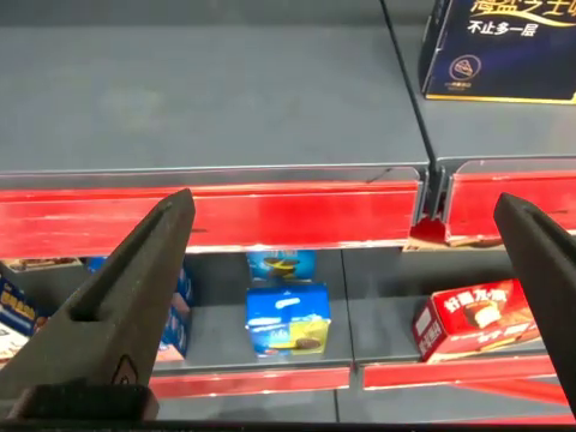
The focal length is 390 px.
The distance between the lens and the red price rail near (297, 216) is 21.1 centimetres.
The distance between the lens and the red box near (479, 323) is 43.7 centimetres.
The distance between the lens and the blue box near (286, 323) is 44.0 centimetres.
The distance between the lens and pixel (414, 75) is 24.3 centimetres.
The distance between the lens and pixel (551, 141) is 20.2 centimetres.
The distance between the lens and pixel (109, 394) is 6.5 centimetres.
